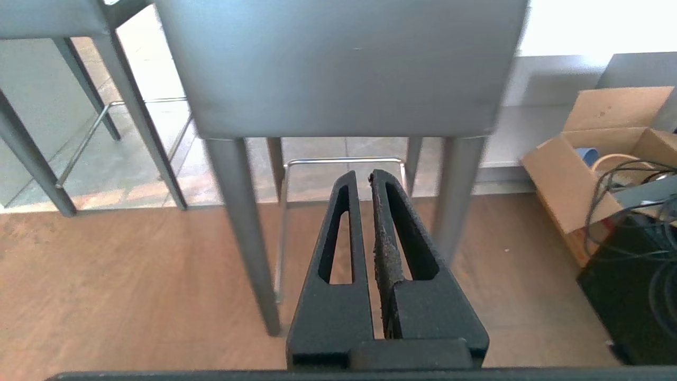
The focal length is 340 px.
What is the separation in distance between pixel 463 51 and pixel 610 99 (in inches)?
30.79

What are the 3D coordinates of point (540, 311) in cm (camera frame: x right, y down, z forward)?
(47.2, 28.0, 79.3)

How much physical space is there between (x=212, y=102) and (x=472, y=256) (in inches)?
30.35

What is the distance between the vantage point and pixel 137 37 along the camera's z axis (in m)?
2.108

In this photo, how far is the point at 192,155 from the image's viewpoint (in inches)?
48.67

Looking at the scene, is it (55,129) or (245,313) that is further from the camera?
(55,129)

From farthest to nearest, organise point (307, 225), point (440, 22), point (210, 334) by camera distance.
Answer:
point (307, 225) → point (210, 334) → point (440, 22)

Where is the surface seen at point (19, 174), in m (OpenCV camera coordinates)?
(-1.057, -0.063, 1.095)

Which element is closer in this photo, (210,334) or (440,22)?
(440,22)

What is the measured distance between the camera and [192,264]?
2.951ft

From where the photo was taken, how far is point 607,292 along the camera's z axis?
0.743 m

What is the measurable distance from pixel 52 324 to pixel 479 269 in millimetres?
1047

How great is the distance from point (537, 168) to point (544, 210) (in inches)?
6.95

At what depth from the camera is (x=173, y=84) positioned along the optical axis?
1650 millimetres

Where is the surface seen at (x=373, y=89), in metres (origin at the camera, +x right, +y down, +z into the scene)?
(0.035, -0.113, 0.370)

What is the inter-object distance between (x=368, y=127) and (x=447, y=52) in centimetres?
11.6

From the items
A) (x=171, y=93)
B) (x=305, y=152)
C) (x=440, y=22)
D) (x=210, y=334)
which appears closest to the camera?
(x=440, y=22)

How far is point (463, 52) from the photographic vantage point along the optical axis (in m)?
0.343

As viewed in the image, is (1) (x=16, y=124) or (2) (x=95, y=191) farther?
(2) (x=95, y=191)

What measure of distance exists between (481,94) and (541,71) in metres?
0.982

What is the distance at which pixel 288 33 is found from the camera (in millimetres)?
326

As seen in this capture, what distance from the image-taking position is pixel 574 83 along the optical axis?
117.8 centimetres

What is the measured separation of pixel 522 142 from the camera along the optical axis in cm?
106.9
